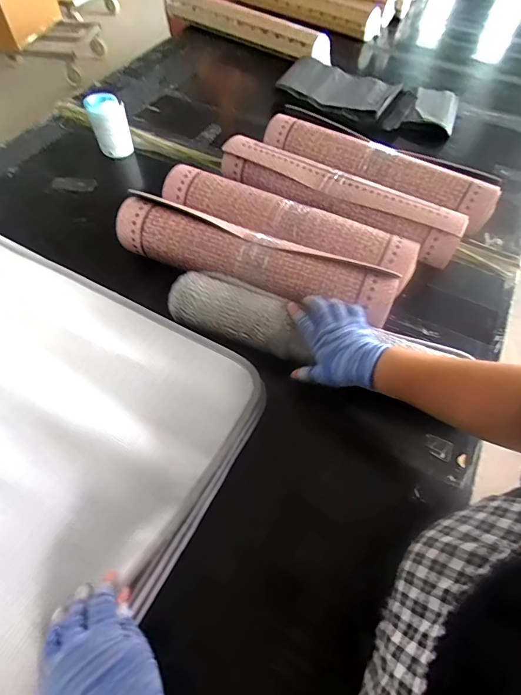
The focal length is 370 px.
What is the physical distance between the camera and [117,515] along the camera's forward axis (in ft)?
1.468

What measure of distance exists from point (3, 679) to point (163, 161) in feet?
3.280

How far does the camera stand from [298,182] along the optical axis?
76.8 cm

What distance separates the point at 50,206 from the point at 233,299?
22.31 inches

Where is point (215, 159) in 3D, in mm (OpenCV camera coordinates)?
(-116, -486, 965)

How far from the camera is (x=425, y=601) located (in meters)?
0.243

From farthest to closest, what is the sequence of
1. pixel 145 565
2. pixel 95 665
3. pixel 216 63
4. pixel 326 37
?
pixel 216 63, pixel 326 37, pixel 145 565, pixel 95 665

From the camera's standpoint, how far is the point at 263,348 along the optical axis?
0.601 m

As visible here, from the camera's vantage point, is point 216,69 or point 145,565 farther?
point 216,69

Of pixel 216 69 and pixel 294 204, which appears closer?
pixel 294 204

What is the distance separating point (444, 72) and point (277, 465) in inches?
68.45

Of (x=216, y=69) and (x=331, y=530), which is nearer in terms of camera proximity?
(x=331, y=530)

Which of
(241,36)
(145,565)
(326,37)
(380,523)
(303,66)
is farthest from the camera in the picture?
(241,36)

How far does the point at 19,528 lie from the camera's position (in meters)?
0.444

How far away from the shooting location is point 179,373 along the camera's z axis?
0.562m

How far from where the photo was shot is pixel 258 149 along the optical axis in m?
0.801

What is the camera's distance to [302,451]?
1.840 ft

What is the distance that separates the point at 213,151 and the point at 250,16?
746mm

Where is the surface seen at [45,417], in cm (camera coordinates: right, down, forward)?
(-29.3, 9.6, 50.8)

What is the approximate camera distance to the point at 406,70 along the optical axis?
5.104ft

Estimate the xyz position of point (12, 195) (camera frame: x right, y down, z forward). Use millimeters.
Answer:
(-579, -355, 871)

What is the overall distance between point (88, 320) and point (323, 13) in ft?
5.844

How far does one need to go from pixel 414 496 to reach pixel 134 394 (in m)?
0.423
